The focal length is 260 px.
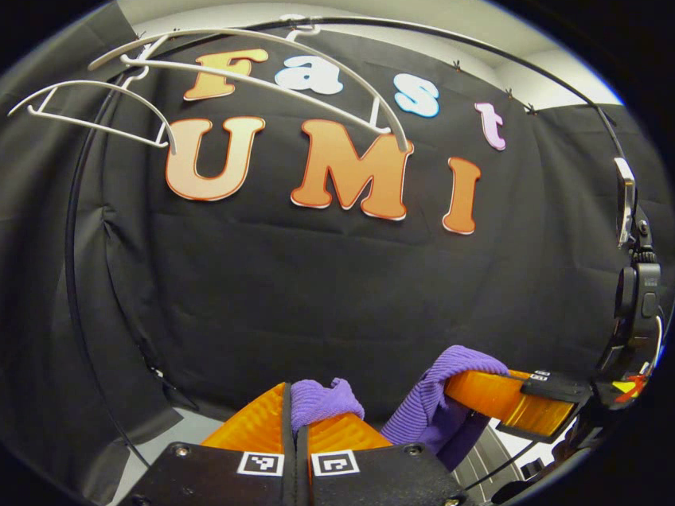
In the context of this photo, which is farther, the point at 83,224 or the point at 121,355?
the point at 121,355

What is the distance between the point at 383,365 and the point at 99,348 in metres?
0.939

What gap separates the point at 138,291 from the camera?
2.181 feet

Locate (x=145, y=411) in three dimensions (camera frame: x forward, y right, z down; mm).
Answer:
(523, -642, 634)

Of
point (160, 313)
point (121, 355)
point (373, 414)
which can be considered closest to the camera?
point (121, 355)

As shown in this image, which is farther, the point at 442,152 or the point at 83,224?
the point at 442,152

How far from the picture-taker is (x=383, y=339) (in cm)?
78.1

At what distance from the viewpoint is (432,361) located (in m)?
0.783

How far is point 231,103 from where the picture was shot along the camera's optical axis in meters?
0.605

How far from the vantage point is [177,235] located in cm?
68.5

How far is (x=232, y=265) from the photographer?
2.324 ft

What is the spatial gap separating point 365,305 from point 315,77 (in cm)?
83.5

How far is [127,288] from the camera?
24.50 inches

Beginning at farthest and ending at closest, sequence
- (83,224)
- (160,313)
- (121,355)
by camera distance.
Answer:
1. (160,313)
2. (121,355)
3. (83,224)

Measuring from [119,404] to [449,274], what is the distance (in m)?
1.177

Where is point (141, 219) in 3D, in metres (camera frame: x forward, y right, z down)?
(0.658, -0.645, -0.138)

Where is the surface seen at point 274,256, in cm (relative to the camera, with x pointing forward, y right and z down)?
(71.6, -18.1, 1.1)

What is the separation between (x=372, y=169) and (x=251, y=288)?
0.539m

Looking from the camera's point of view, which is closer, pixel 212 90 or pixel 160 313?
pixel 212 90

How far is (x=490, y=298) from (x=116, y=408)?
1292 millimetres

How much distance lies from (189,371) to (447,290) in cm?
95.2

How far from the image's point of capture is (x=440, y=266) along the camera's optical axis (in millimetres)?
759

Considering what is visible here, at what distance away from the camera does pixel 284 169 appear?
67.1 centimetres
